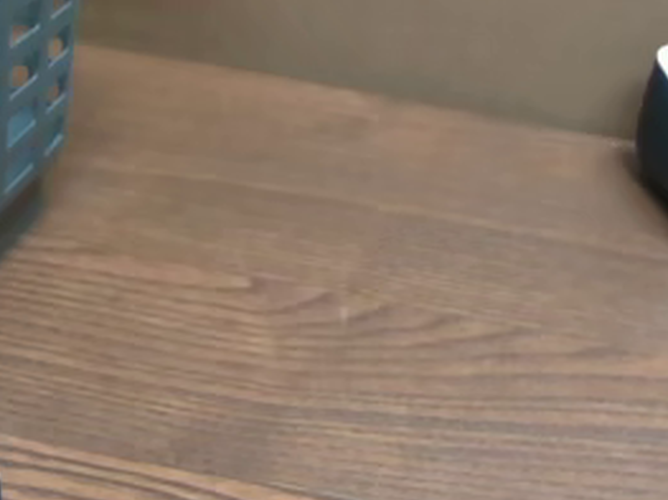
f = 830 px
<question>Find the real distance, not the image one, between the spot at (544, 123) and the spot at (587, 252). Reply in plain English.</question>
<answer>distance from the spot at (544, 123) to the spot at (587, 252) is roughly 0.181 metres</answer>
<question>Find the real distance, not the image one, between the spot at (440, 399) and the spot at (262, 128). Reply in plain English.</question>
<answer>distance from the spot at (440, 399) to the spot at (262, 128) is roughly 0.264 metres</answer>
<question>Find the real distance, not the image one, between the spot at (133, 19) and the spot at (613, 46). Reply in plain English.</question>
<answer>distance from the spot at (133, 19) to the spot at (613, 46) is roughly 0.367 metres</answer>
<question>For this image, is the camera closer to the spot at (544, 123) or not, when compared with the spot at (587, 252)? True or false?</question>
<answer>False</answer>
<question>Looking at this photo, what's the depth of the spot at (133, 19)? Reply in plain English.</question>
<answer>Seen from the camera, the spot at (133, 19) lies at a depth of 0.647 metres.</answer>
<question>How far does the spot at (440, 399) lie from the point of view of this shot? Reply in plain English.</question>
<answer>Relative to the camera, the spot at (440, 399) sits at a depth of 0.357 metres.</answer>
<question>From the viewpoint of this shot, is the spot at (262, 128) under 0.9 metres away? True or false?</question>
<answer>True</answer>
